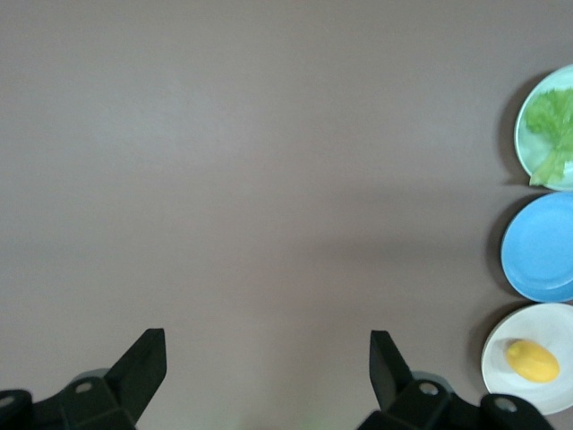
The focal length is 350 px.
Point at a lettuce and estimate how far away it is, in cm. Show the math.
Pixel: (555, 130)
Endpoints: (548, 92), (548, 184)
Size in pixels = 184 - 92 = 92 px
Real size: about 14.9 cm
Depth = focal length * real size / size in pixels = 350 * 14.9 / 92 = 56.7 cm
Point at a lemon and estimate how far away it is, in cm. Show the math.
Pixel: (532, 359)
Endpoints: (522, 376), (542, 346)
Size in pixels = sqrt((542 - 522)^2 + (376 - 346)^2) = 36 px
Real size: about 6.5 cm
Depth = focal length * real size / size in pixels = 350 * 6.5 / 36 = 63.2 cm
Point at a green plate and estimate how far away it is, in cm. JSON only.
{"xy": [528, 157], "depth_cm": 58.2}
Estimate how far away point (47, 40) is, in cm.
54.9
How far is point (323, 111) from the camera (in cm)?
57.4
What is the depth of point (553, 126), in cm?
56.1
